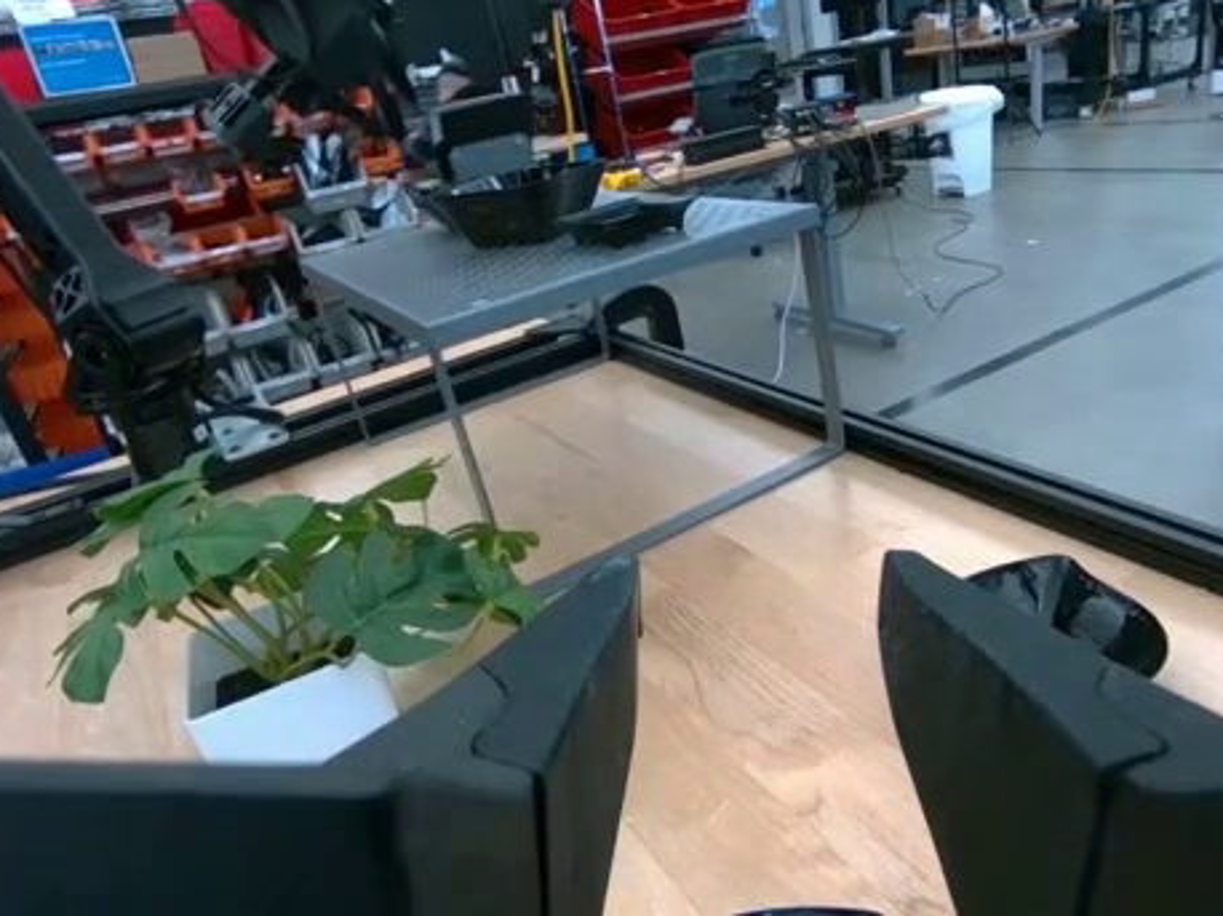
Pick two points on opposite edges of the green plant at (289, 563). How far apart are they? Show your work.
Actual size ≈ 18.7 cm
Endpoints: (111, 582), (536, 537)
Size in the image = sqrt((536 - 111)^2 + (582 - 537)^2) = 427 px
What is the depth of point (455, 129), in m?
2.157
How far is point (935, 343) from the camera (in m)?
3.053
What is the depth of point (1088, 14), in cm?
553.1
